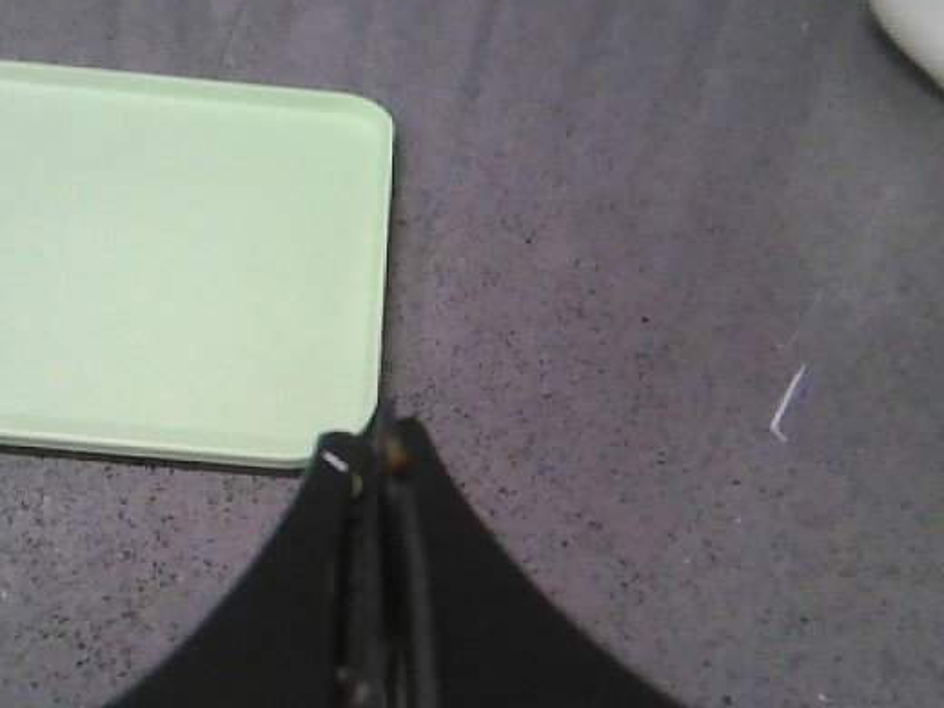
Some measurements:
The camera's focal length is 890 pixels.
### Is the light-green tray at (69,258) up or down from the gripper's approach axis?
It's down in the gripper's frame.

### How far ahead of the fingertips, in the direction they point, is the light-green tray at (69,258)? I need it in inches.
Still 11.3 in.

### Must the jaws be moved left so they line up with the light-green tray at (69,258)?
Yep

